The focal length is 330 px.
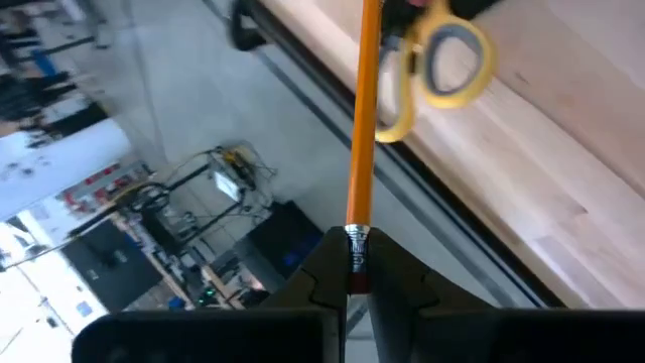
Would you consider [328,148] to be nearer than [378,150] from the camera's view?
No

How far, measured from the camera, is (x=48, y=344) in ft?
12.765

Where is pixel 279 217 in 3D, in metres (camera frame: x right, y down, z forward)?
(-0.382, 0.273, 2.725)

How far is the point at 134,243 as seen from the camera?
2.974 m

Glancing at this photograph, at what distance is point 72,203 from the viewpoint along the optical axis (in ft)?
13.698

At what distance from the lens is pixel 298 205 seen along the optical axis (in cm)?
269.4

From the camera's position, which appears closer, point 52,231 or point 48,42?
point 48,42

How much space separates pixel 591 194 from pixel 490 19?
0.164 m

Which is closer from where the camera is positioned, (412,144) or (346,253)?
(346,253)

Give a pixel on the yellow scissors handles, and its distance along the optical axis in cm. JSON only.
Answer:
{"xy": [446, 62], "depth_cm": 28.6}

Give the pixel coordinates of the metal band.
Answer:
[355,242]

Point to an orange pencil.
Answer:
[364,120]

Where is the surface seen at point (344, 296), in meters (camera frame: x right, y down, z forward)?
(0.004, 0.021, 0.062)

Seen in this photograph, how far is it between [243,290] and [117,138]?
299.7 centimetres

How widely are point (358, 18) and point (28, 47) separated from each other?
4.656 meters

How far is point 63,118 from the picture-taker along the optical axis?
3967 mm

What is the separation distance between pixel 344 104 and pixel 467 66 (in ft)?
0.491

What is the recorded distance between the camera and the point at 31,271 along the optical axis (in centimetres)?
391.7

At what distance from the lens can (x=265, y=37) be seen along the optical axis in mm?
424

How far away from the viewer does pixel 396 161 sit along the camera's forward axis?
385 mm
